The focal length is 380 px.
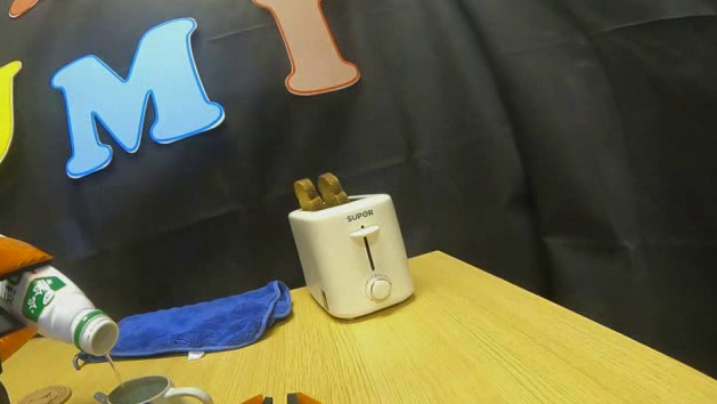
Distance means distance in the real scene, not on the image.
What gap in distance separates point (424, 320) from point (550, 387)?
197 mm

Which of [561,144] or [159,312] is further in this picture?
[159,312]

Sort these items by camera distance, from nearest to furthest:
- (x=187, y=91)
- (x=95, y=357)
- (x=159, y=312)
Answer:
(x=95, y=357), (x=159, y=312), (x=187, y=91)

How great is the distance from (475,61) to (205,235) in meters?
0.62

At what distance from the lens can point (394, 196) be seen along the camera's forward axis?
0.69 m

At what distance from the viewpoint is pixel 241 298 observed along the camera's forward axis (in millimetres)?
539

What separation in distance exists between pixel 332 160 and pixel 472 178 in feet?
0.86

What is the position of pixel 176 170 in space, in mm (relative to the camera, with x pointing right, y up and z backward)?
(-335, 74, -609)

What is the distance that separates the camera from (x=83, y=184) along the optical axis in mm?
564

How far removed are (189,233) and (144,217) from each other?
99mm

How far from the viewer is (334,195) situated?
518mm

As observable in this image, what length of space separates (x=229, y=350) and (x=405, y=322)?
22.7 cm

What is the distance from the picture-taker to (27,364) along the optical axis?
1.283 feet

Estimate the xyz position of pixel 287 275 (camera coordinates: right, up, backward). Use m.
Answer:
(-0.130, -0.156, -0.650)

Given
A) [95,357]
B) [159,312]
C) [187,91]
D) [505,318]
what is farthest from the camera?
[187,91]

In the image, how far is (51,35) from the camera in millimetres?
544

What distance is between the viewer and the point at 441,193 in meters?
0.68

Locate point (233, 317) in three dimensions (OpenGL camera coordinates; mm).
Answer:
(-167, -180, -447)

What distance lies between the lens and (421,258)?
0.65 m

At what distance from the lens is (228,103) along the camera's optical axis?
0.63 m

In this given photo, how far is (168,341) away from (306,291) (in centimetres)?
26.9

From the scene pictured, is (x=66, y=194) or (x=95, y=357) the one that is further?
(x=66, y=194)
